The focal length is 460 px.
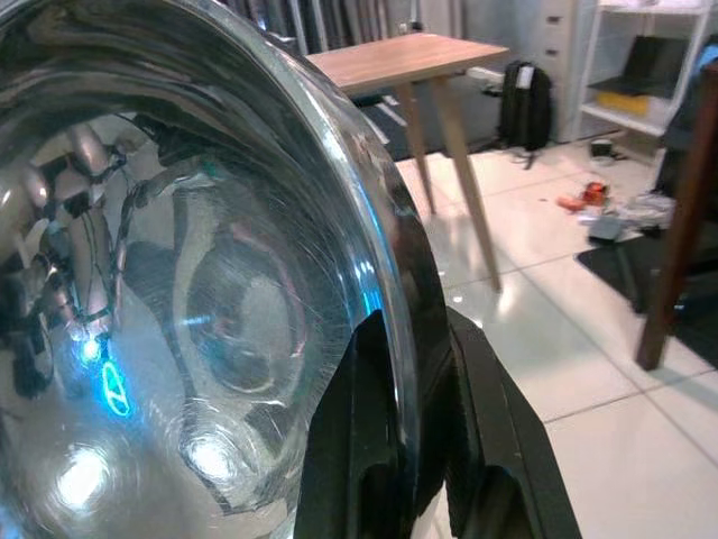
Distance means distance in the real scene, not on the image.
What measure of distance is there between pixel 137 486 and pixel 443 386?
0.105 metres

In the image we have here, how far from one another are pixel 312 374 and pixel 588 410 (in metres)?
0.996

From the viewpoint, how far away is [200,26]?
0.077m

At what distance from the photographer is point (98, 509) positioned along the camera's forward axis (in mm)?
129

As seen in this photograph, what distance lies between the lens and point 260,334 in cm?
12.2

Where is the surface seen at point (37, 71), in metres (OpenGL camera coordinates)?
(-0.080, 0.047, -0.112)

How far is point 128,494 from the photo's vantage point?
12.9 centimetres

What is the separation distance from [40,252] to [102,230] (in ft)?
0.072

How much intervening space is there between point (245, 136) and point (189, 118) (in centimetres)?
1.8

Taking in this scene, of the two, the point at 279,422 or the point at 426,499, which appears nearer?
the point at 426,499

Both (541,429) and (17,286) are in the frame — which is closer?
(541,429)

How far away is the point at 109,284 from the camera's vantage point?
5.27 inches

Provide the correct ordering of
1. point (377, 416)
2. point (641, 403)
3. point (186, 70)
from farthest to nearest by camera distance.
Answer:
point (641, 403) > point (186, 70) > point (377, 416)

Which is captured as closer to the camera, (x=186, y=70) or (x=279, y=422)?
(x=186, y=70)

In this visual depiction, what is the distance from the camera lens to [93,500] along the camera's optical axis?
0.428 feet

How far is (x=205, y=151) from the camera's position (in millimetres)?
116

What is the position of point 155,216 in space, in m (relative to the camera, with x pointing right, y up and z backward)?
(-0.059, 0.013, -0.130)

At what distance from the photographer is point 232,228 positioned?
0.121 meters

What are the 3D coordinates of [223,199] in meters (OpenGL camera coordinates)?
(-0.036, 0.017, -0.119)

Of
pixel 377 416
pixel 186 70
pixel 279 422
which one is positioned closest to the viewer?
pixel 377 416

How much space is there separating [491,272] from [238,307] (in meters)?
1.247

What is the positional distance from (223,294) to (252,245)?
0.059ft

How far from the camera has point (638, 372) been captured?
1.000 metres
